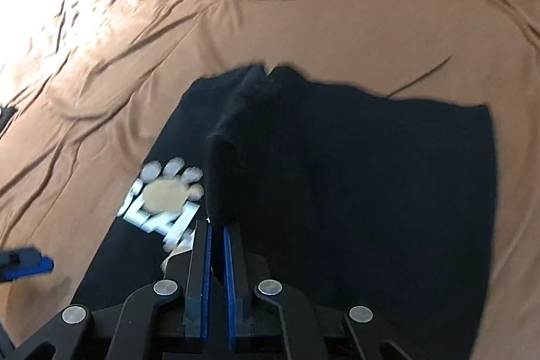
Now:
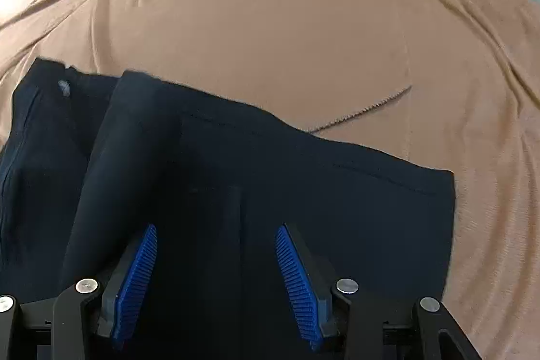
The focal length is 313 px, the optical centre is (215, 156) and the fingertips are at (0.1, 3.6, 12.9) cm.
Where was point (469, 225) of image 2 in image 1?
[508, 140]
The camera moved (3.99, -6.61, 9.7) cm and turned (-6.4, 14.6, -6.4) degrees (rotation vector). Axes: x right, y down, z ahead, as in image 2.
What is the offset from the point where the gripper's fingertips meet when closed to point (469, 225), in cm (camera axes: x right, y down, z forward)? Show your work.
In image 1: (508, 140)
Lens distortion: too large to triangulate
Depth by eye ≈ 17.1 cm
Right of the camera ≈ 19.1 cm
Down from the camera ≈ 5.1 cm
From the fingertips = (right, down, depth) − fingertips = (19.1, 5.1, 17.1) − (0.1, 3.6, 12.9) = (19.0, 1.5, 4.2) cm
Would the fingertips close on that exact spot? no
